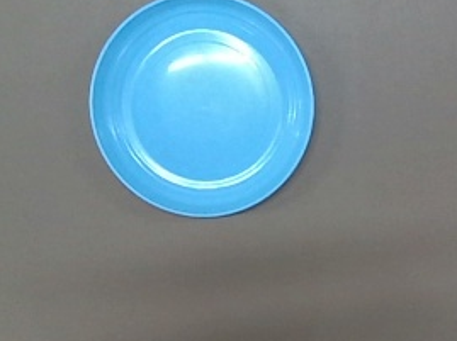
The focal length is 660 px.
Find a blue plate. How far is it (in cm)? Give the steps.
Position in the image: (203, 104)
Edges: (121, 24), (283, 186)
Size in pixels = sqrt((283 - 121)^2 + (186 - 24)^2) = 229 px
True size ≈ 20.1 cm
Depth = focal length * true size / size in pixels = 660 * 20.1 / 229 = 57.9 cm
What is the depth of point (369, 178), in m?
0.617
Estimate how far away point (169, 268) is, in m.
0.630
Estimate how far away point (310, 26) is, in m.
0.596
